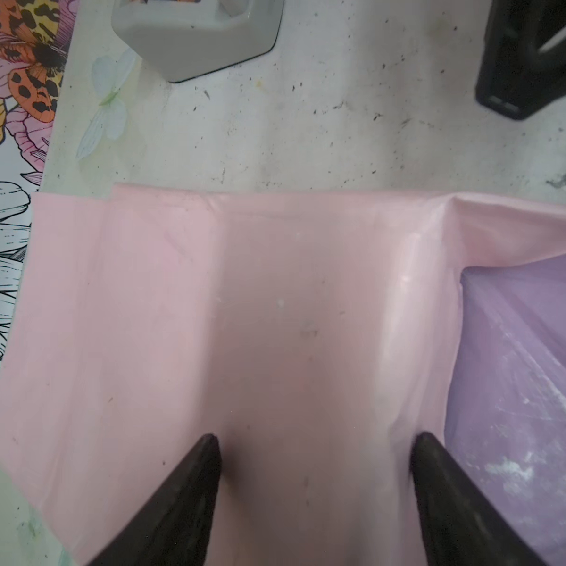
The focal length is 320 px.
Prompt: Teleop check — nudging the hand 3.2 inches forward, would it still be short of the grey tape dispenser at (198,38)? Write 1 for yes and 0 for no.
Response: 1

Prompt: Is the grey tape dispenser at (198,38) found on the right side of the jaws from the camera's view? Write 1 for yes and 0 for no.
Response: 0

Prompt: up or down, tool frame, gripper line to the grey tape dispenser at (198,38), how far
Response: 4.8 inches up

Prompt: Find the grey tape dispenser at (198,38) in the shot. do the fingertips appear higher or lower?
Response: lower

